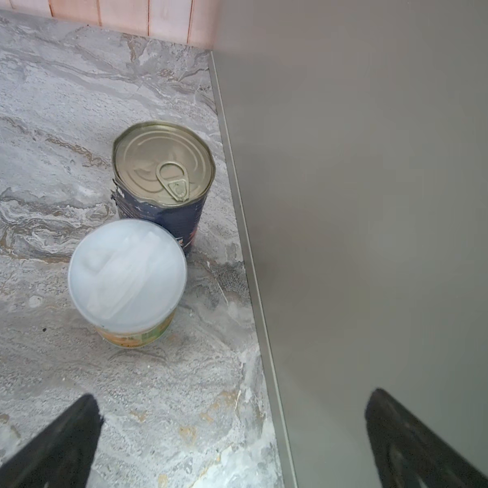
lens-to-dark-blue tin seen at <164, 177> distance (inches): 7.8
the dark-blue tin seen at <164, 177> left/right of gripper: left
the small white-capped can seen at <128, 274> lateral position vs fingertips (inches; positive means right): -2.6
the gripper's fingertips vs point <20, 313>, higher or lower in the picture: lower
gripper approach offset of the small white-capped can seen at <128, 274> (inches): 3.8
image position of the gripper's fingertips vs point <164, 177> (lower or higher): lower
